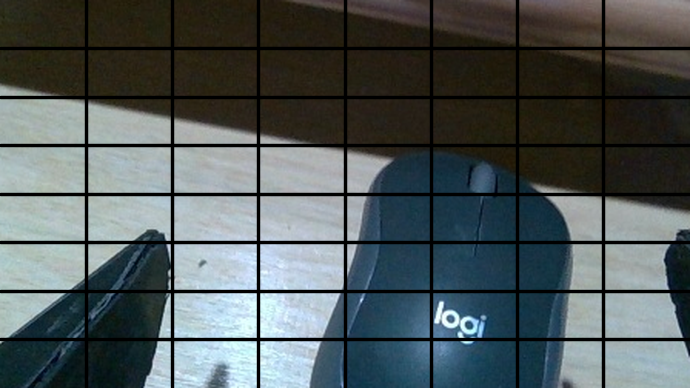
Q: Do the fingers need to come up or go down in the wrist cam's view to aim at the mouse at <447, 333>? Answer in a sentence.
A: The gripper, to aim squarely at the mouse at <447, 333>, must move in the image down.
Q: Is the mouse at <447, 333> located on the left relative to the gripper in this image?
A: Nope.
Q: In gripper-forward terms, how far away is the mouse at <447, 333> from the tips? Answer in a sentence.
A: Only counting the approach direction, the mouse at <447, 333> is forward of the fingertip plane by 1.7 cm.
